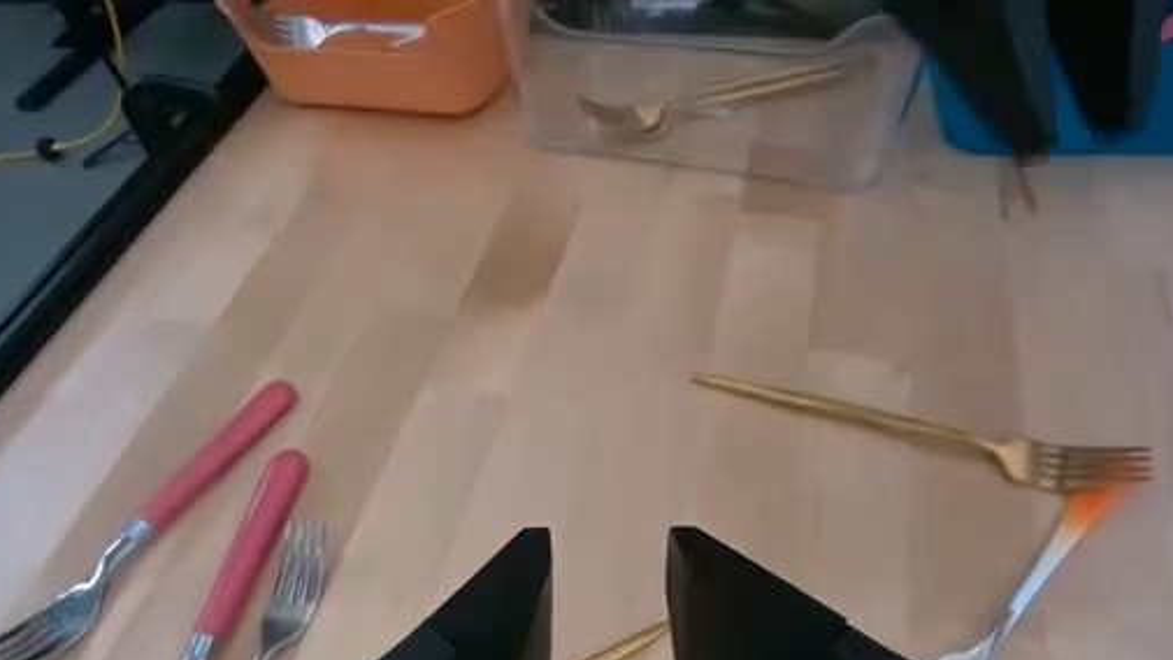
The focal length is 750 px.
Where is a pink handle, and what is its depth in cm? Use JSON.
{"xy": [275, 398], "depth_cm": 38.8}
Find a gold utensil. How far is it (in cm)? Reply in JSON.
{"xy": [1058, 468], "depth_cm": 31.5}
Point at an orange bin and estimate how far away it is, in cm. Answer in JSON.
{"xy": [440, 77], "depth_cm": 50.6}
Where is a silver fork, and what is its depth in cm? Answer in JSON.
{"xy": [305, 542], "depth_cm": 34.1}
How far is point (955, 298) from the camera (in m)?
0.380
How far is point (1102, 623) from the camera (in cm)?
27.8
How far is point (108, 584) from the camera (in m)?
0.341
